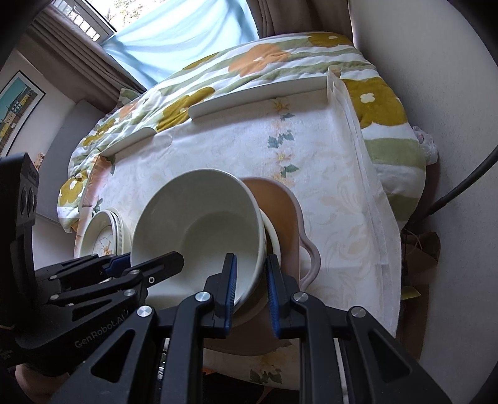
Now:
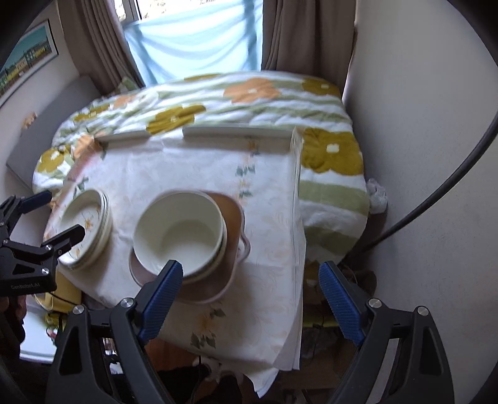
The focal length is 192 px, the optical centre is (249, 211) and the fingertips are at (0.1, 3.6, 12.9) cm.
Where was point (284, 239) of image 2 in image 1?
[357, 224]
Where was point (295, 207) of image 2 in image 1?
[367, 172]
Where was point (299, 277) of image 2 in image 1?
[390, 280]
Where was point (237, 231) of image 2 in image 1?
[291, 225]
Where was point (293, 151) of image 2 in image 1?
[336, 100]
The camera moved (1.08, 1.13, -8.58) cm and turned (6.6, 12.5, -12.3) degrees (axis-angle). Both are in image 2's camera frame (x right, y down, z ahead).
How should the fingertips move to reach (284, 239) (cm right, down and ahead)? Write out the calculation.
Same point in image 1: (357, 224)
Lens distortion: too large to triangulate
Estimated depth ≈ 26.7 cm
Right of the camera = (x − centre x) × depth / focal length = (284 − 249) × 26.7 / 192 = 4.9 cm
Down from the camera = (y − centre y) × depth / focal length = (239 − 211) × 26.7 / 192 = 3.9 cm
From the fingertips = (right, down, depth) − fingertips = (4.9, 3.9, 26.7) − (0.1, 3.6, 12.9) = (4.8, 0.3, 13.8) cm
Is that point where the fingertips would close? no
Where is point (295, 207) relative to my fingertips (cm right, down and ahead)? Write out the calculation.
Same point in image 1: (367, 172)
Lens distortion: too large to triangulate
Estimated depth ≈ 23.8 cm
Right of the camera = (x − centre x) × depth / focal length = (295 − 249) × 23.8 / 192 = 5.7 cm
Down from the camera = (y − centre y) × depth / focal length = (207 − 211) × 23.8 / 192 = -0.5 cm
From the fingertips = (right, down, depth) − fingertips = (5.7, -0.5, 23.8) − (0.1, 3.6, 12.9) = (5.6, -4.1, 10.9) cm
Is that point where the fingertips would close? no
